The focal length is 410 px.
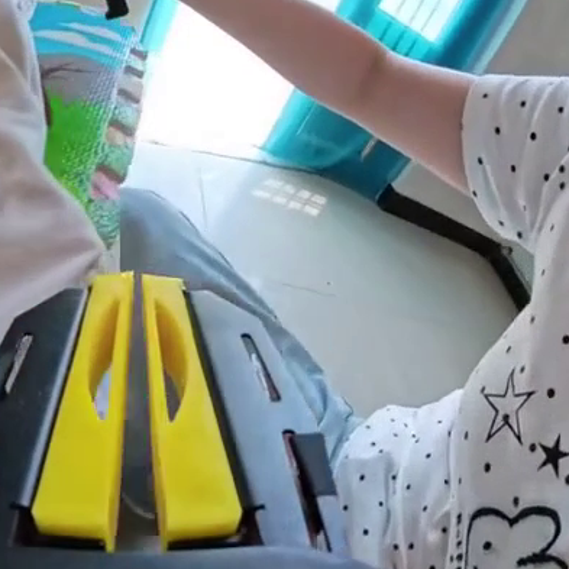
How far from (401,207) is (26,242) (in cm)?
228.3

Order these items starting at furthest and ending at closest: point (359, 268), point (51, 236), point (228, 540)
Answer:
point (359, 268) → point (51, 236) → point (228, 540)

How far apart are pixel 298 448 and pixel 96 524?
0.040 meters

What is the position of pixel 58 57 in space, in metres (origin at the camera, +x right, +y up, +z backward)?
(-0.279, 0.307, -0.432)

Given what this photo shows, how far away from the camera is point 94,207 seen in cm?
31.8

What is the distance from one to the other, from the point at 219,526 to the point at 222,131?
209.8cm

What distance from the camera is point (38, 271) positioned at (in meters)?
0.235

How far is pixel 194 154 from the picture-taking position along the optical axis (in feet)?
5.696

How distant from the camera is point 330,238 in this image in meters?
1.796

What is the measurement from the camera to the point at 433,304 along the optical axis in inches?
74.87

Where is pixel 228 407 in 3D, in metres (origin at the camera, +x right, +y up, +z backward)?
(-0.011, -0.025, -0.081)

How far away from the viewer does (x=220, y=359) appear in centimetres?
9.1

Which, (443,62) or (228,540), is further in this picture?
(443,62)

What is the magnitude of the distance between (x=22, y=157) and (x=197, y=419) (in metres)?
0.303

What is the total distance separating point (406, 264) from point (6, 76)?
1898 mm

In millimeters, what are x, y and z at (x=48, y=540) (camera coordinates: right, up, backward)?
(-36, -44, -52)

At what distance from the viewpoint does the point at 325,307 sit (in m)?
1.471

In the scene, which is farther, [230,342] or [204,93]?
[204,93]

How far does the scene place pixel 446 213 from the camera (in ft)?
7.913

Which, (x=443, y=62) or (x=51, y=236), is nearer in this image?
(x=51, y=236)

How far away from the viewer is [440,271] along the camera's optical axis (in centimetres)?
217.1

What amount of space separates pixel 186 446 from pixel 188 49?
1925mm

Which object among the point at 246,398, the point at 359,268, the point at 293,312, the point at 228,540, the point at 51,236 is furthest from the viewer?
the point at 359,268
